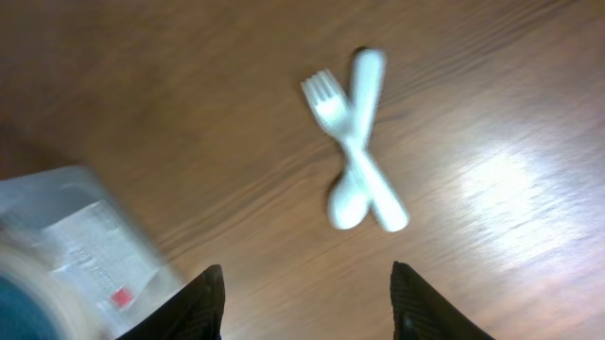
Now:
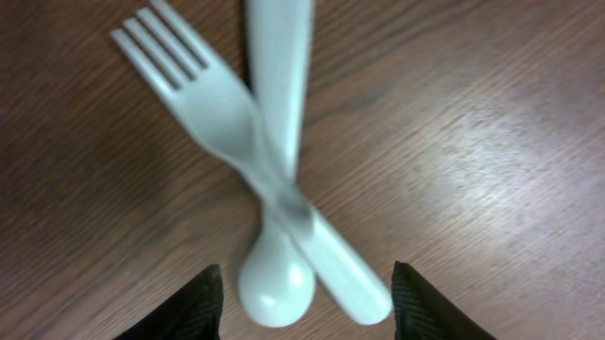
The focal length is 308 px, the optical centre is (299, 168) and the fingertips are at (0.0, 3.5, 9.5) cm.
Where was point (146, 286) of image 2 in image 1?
[283, 198]
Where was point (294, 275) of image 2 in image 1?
[356, 198]
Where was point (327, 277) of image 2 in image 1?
[373, 203]
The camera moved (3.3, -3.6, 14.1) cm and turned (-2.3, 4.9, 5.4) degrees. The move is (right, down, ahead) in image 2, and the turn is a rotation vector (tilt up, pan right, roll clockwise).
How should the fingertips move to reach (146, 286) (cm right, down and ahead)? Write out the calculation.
Same point in image 1: (283, 198)
Lens distortion: small
Corrected for the turn = (283, 198) rotated by (2.3, -4.9, -5.4) degrees = (259, 188)
Parallax in x = 259 - 146 = 113 px
Pixels from centre = 259 - 299 = -40 px
Depth = (focal length * move right - pixels from centre * move ahead) / parallax = (308 * 3.3 - (-40) * 14.1) / 113 = (1016.4 - (-564)) / 113 = 1580.4 / 113 = 14.0 cm
Right of the camera = (x - centre x) * depth / focal length = (146 - 299) * 14.0 / 308 = -7.0 cm
Down from the camera = (y - centre y) * depth / focal length = (286 - 168) * 14.0 / 308 = 5.4 cm
From the fingertips = (right, down, depth) - fingertips = (-7.0, 5.4, 14.0) - (0.0, 3.5, 9.5) = (-7.0, 1.9, 4.5) cm
Between the fingers? no
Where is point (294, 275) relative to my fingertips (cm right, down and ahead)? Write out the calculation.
Same point in image 1: (356, 198)
Lens distortion: small
Corrected for the turn = (356, 198) rotated by (2.3, -4.9, -5.4) degrees = (331, 181)
Parallax in y = 181 - 275 = -94 px
Pixels from centre = 181 - 168 = 13 px
Depth = (focal length * move down - pixels from centre * move ahead) / parallax = (308 * (-3.6) - 13 * 14.1) / (-94) = (-1108.8 - 183.3) / (-94) = -1292.1 / (-94) = 13.7 cm
Right of the camera = (x - centre x) * depth / focal length = (294 - 299) * 13.7 / 308 = -0.2 cm
Down from the camera = (y - centre y) * depth / focal length = (275 - 168) * 13.7 / 308 = 4.8 cm
From the fingertips = (right, down, depth) - fingertips = (-0.2, 4.8, 13.7) - (0.0, 3.5, 9.5) = (-0.2, 1.3, 4.2) cm
Between the fingers? no
